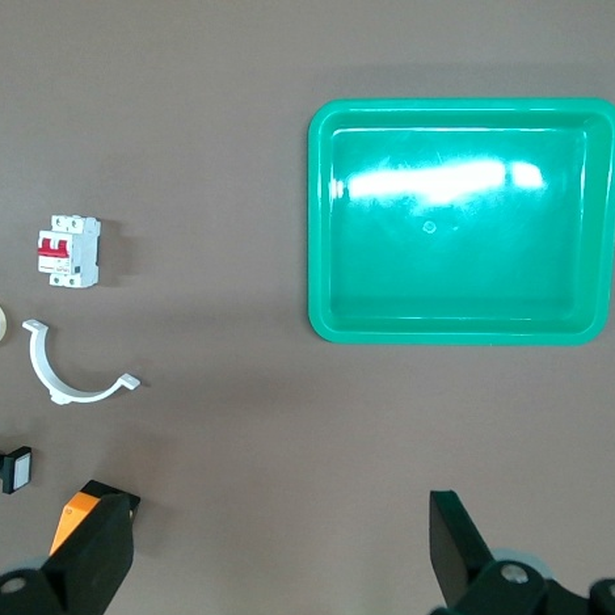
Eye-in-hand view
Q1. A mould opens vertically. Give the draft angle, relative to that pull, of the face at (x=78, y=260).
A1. approx. 3 deg

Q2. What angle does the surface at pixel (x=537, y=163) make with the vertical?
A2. approx. 89 deg

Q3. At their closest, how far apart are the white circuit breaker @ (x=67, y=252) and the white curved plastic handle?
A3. approx. 66 mm

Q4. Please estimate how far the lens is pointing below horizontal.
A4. approx. 81 deg

